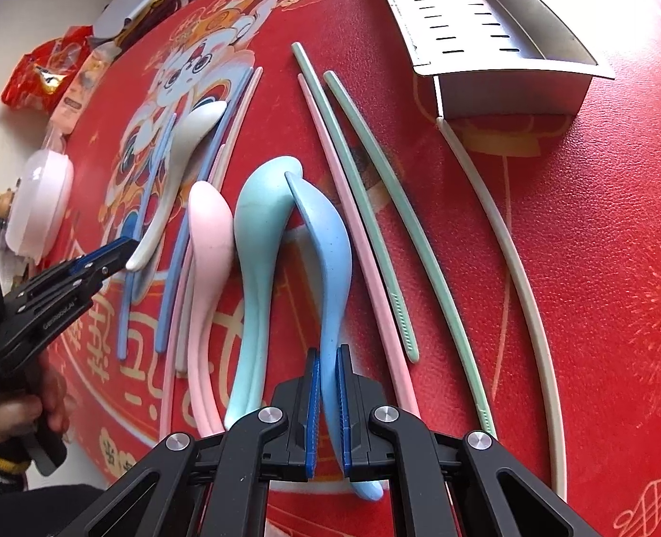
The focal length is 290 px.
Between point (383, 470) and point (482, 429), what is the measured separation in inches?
2.40

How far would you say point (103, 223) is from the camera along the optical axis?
252 mm

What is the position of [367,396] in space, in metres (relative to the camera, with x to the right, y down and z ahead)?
(0.012, 0.040, 0.086)

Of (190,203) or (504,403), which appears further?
(190,203)

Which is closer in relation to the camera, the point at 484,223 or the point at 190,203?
the point at 484,223

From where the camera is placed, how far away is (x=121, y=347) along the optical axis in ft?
0.65

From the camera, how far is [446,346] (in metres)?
0.11

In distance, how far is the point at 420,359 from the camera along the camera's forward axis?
4.46 inches

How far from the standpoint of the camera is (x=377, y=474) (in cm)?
6.1

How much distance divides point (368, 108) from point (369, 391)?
14.0 centimetres

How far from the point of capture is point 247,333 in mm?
141

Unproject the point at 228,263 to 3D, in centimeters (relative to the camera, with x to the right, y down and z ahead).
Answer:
(-5.4, -0.3, 15.1)

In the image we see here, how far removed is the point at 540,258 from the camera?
0.10m

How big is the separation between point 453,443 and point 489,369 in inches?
1.87

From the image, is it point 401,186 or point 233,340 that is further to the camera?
point 233,340

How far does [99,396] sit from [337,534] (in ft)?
0.86

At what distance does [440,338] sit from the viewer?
4.40 inches

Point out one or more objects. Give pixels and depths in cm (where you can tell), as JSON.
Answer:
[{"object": "pink chopstick", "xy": [356, 238], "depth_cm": 12.8}, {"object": "teal spoon", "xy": [261, 238], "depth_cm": 13.8}, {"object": "metal utensil tray", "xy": [490, 28]}, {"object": "blue spoon", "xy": [328, 248], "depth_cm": 10.9}, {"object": "pink spoon", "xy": [208, 238], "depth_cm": 14.1}]
